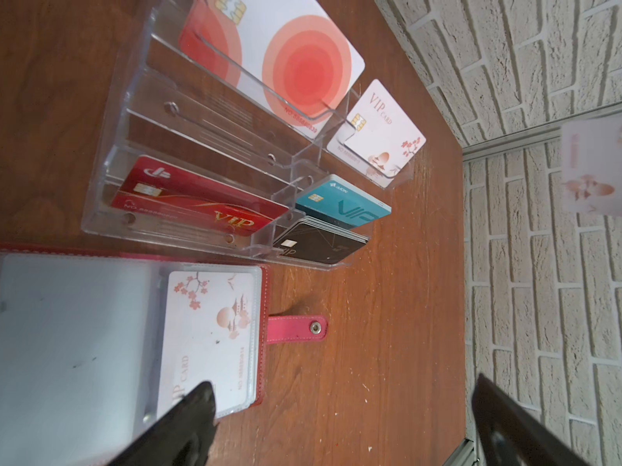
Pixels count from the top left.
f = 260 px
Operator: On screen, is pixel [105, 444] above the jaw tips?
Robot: Nope.
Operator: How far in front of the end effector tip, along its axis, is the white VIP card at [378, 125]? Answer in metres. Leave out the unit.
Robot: 0.160
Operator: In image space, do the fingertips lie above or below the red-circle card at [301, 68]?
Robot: Below.
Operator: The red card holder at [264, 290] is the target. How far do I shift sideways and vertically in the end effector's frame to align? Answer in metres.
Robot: 0.064 to the left / 0.044 down
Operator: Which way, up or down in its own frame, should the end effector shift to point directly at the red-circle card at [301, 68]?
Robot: up
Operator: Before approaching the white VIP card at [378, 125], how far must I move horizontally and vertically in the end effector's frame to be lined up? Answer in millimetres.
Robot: 29 to the right / 73 up
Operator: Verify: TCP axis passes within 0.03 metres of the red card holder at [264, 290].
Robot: Nope.
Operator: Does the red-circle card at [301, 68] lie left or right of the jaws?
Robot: left
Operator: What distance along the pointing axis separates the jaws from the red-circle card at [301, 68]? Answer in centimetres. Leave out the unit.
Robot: 11.6
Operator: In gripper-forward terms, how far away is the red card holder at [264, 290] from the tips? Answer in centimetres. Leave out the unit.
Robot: 11.8
